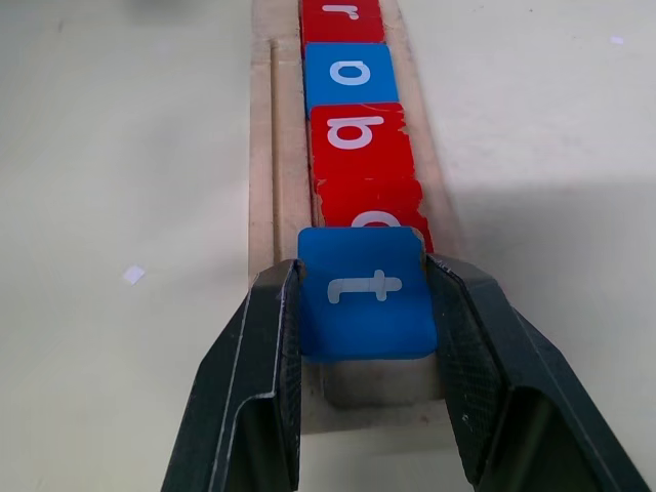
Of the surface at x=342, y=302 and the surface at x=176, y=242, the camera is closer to the surface at x=342, y=302.
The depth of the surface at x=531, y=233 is 12.7 centimetres.
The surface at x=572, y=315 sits 11.4 centimetres from the camera.
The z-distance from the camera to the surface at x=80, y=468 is 9.1 centimetres.
